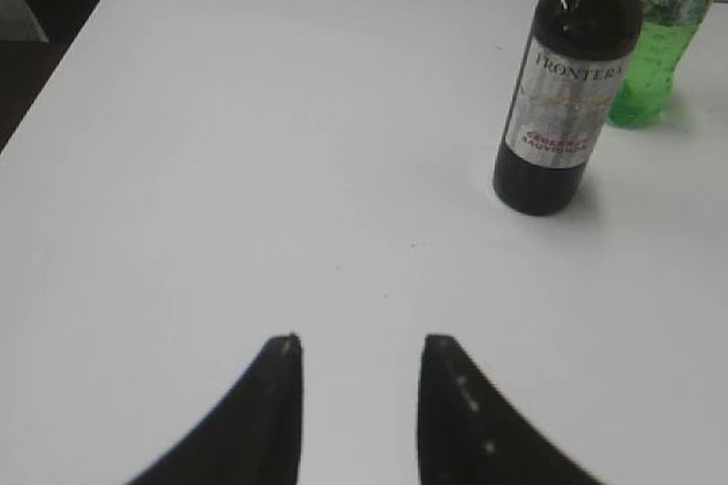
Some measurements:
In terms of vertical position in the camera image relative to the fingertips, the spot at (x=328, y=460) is further down.
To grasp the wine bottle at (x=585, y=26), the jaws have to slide right.
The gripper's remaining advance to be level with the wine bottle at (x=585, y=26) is 10.4 inches.
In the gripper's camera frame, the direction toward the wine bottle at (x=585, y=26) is up.
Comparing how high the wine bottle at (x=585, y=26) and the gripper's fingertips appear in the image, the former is higher.
